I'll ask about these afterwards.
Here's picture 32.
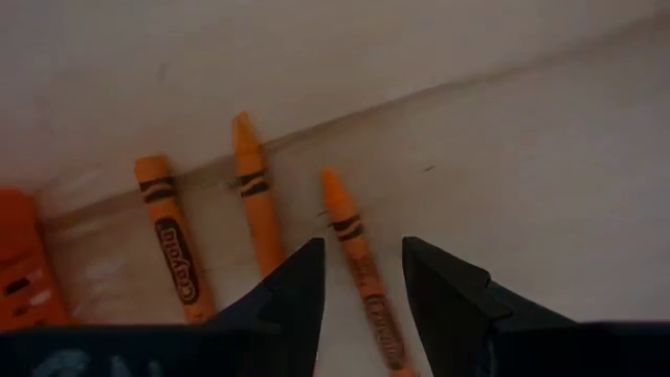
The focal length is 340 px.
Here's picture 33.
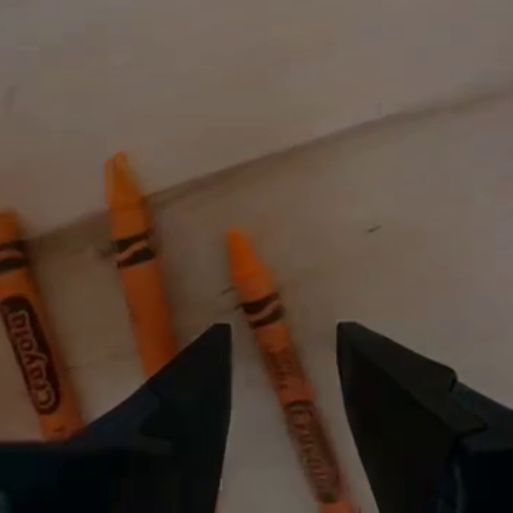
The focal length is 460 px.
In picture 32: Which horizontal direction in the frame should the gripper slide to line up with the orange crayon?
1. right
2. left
2. left

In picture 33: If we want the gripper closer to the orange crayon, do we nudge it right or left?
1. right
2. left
2. left

